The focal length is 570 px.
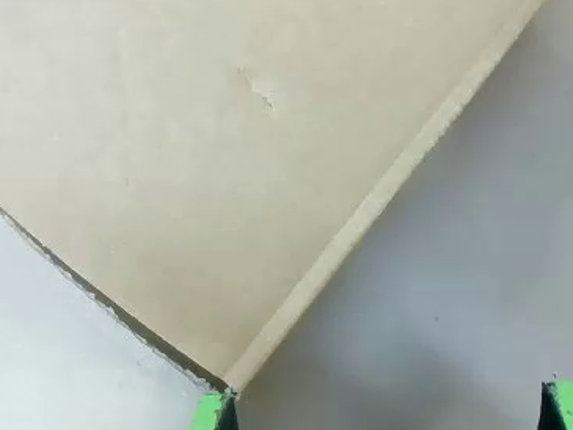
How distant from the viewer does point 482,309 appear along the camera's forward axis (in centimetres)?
23.7

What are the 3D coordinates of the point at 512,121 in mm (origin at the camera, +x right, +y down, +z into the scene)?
(105, -45, 252)

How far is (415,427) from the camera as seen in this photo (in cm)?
23.1

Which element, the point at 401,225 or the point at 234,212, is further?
the point at 401,225

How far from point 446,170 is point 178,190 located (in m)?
0.139

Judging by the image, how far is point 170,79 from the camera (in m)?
0.165

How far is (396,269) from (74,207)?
0.142m

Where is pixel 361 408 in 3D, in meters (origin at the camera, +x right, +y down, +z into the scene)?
(0.031, 0.083, 0.235)

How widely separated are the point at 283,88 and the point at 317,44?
0.018 meters

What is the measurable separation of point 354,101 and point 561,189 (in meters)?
0.132

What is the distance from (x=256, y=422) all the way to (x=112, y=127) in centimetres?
14.6

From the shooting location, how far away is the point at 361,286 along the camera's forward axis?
24.6cm

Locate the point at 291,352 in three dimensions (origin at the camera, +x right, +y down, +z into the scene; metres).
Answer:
(0.001, 0.060, 0.247)

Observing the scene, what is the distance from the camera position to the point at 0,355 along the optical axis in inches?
6.40

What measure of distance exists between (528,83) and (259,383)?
0.622 feet

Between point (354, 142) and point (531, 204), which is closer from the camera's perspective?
point (354, 142)

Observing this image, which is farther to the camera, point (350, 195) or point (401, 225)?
point (401, 225)

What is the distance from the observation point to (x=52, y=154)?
0.528 feet

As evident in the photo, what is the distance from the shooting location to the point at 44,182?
0.160 m

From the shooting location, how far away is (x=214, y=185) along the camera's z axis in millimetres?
161

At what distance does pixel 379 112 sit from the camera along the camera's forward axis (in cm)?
16.7
